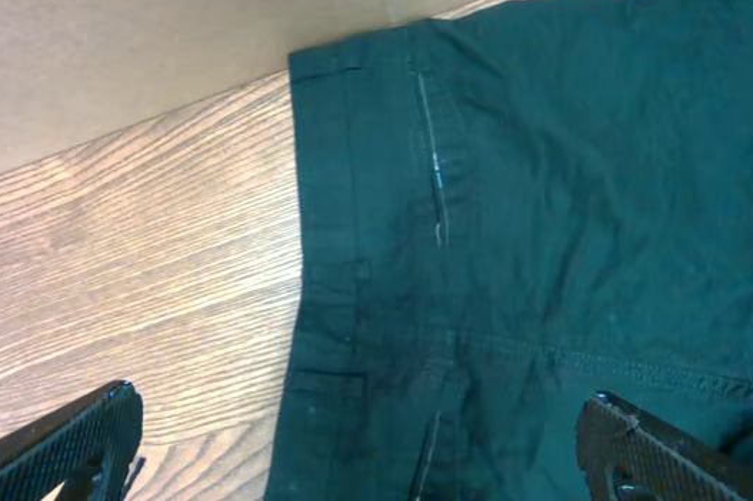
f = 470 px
How far does the arm still need to advance before the fingertips are even with the black garment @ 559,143 (m)? Number only.
=> 0.251
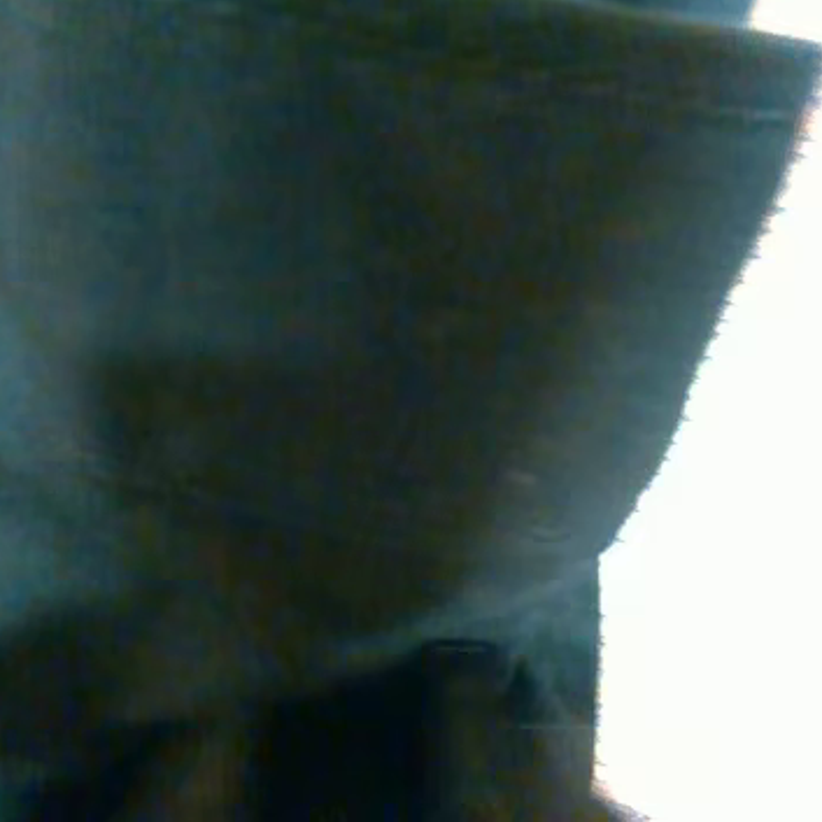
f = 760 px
How far does the arm still need to advance before the fingertips are even with the black garment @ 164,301 (m)? Number only.
=> 0.014
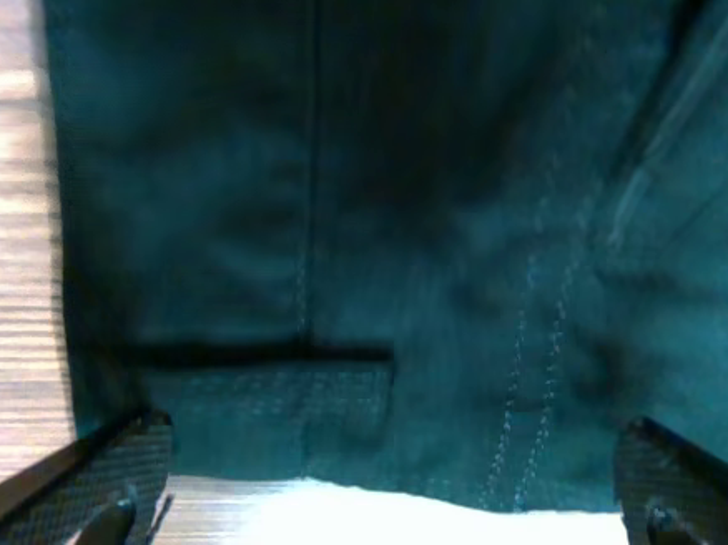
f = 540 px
How far does the arm still need to advance before the fingertips are even with the black garment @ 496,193 (m)? Number only.
=> 0.027
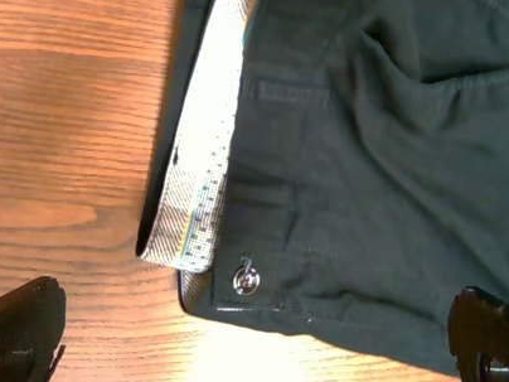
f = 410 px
How far does the arm still need to advance before the fingertips are even with the black garment @ 444,169 (m)? Number only.
=> 0.180
